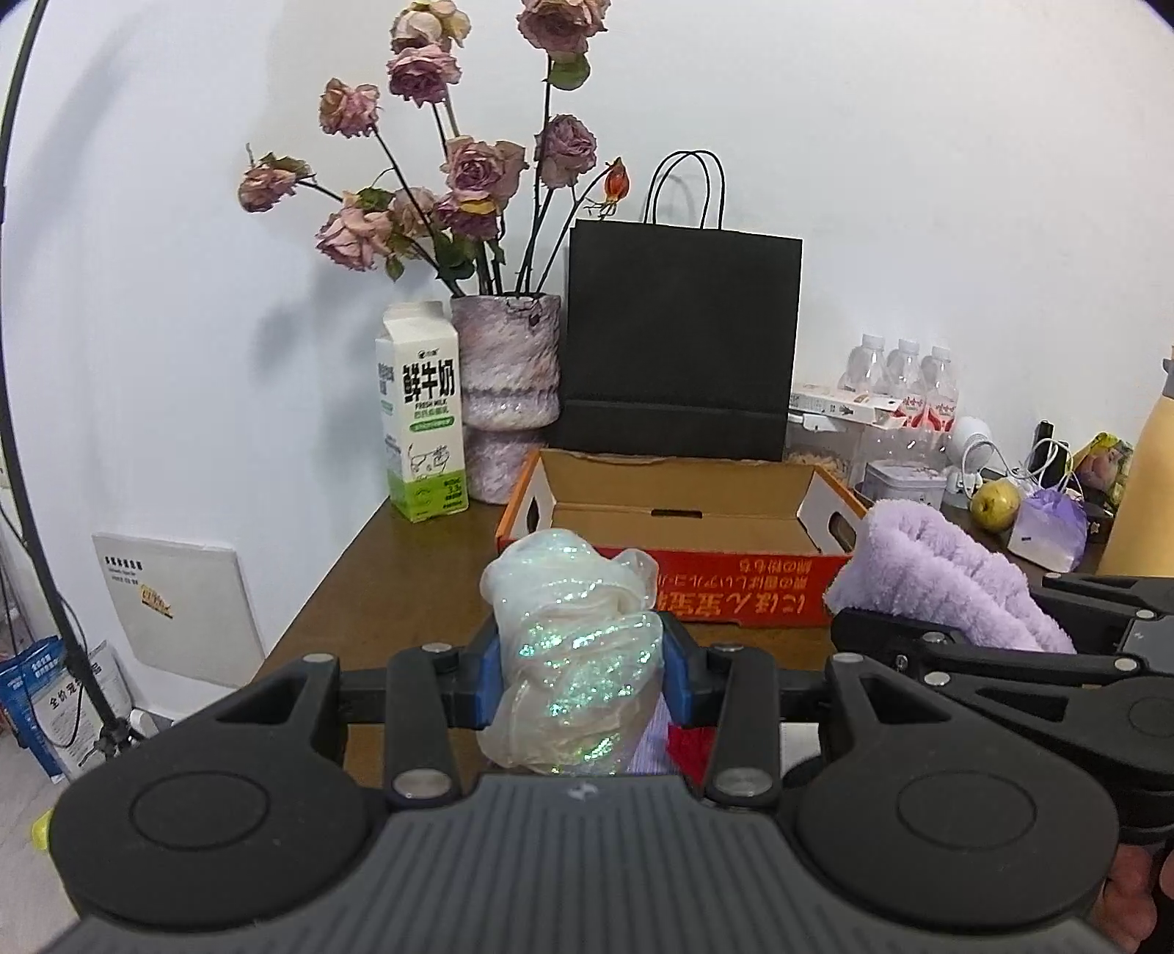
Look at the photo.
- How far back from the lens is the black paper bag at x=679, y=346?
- Approx. 581 mm
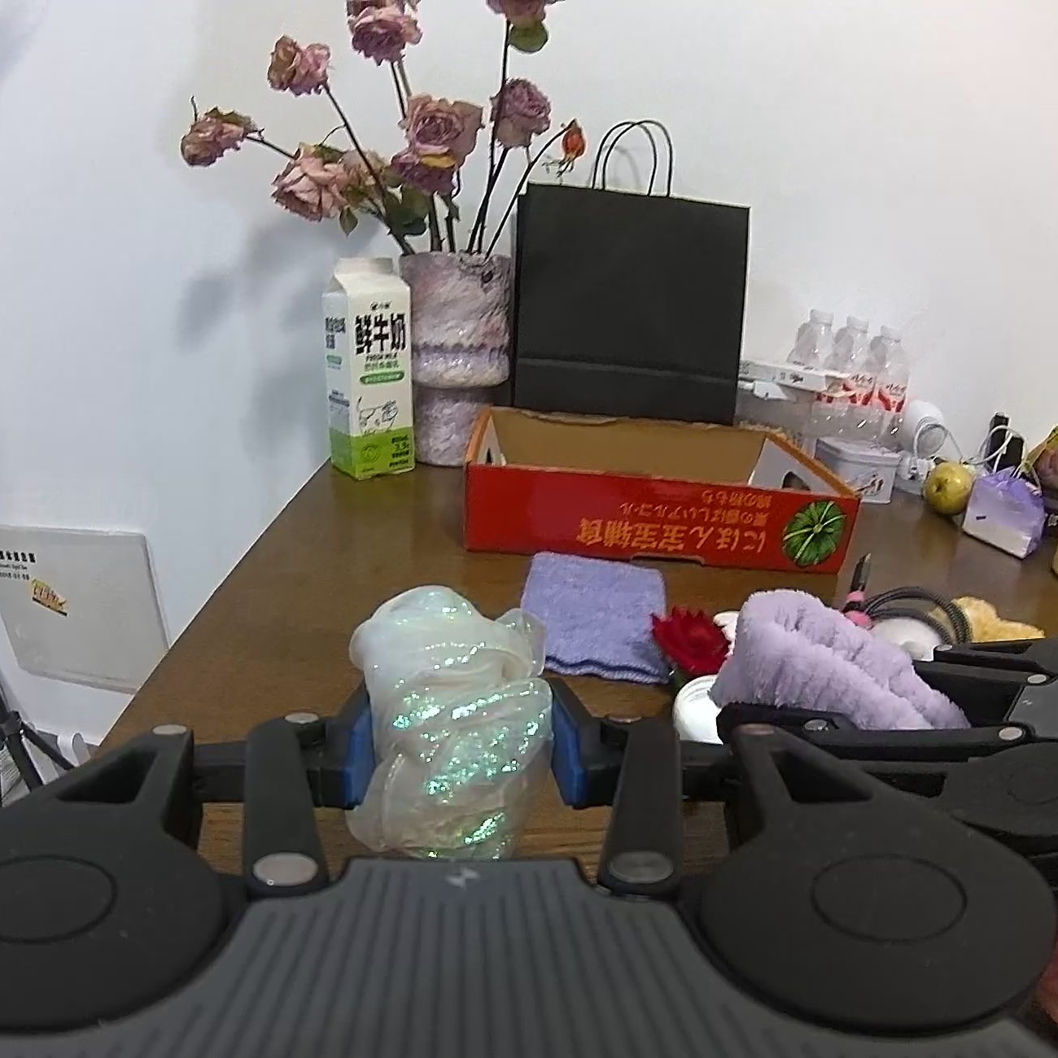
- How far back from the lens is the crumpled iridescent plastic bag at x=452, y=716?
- Approx. 122 mm
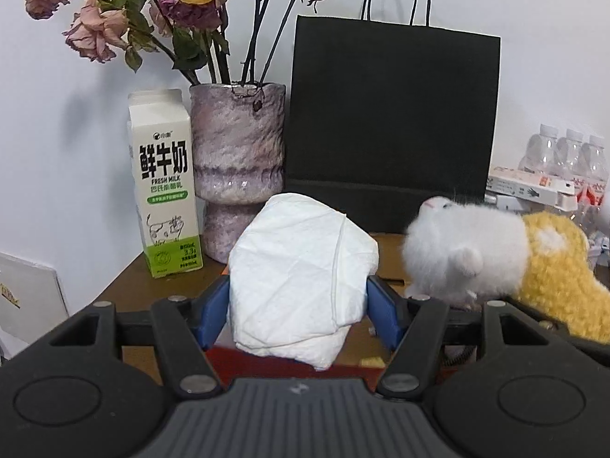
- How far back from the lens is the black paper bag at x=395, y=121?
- Approx. 393 mm
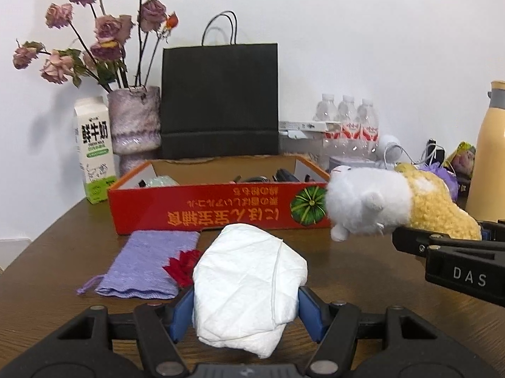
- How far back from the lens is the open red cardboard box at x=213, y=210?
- Approx. 358 mm
